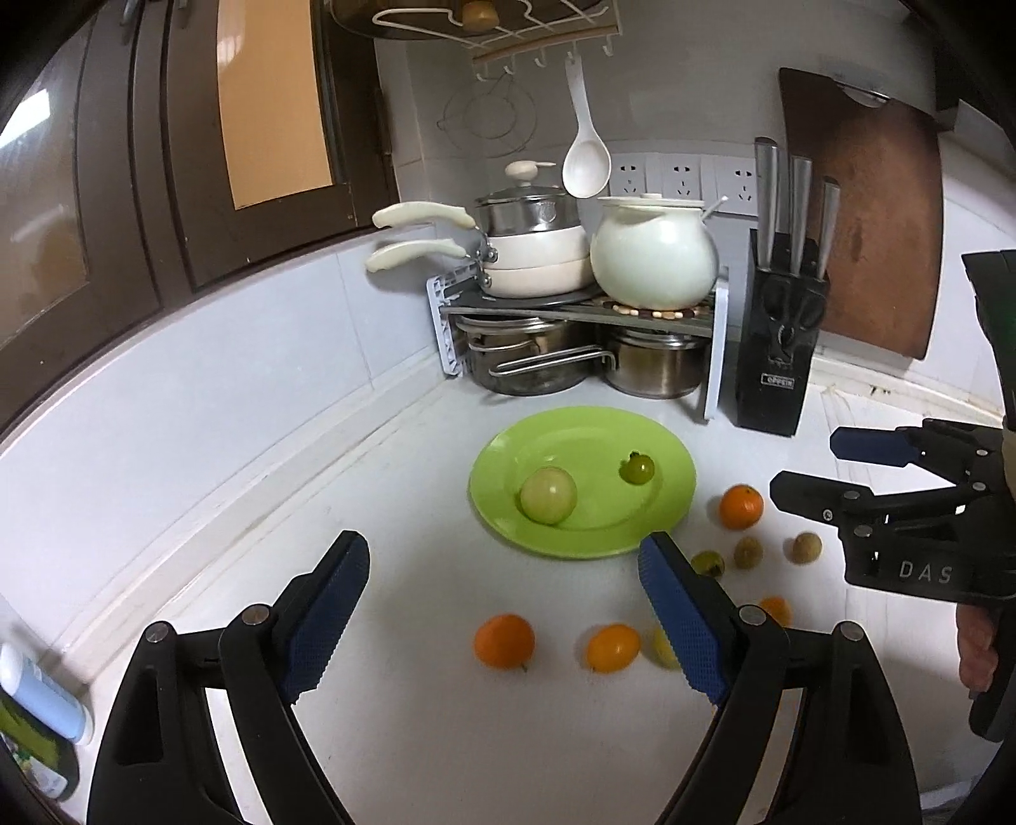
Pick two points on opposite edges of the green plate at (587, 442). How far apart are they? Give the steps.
True size ≈ 21.7 cm
Edge pixels: (469, 482), (695, 482)
Size in pixels = 695 - 469 = 226 px
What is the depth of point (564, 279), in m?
0.47
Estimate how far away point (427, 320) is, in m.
0.58
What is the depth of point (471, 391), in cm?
57.8
